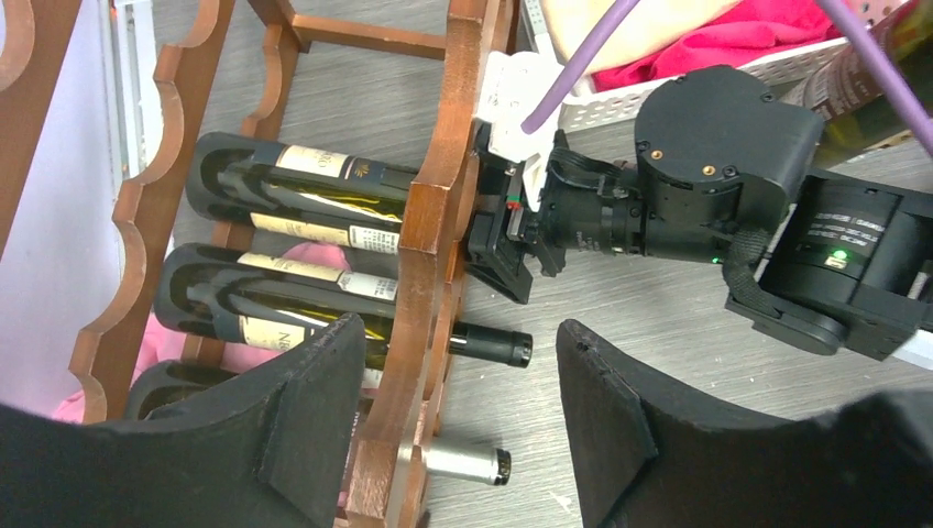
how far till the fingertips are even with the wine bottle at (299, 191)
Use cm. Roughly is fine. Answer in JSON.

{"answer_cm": 19}

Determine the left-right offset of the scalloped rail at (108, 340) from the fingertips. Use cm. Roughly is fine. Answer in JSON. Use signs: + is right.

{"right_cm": -22}

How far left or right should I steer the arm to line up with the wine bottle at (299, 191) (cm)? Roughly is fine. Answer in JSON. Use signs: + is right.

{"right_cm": -12}

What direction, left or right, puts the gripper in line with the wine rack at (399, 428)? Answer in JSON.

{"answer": "left"}

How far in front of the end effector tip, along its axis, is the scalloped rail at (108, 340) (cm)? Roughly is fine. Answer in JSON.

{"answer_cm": 7}

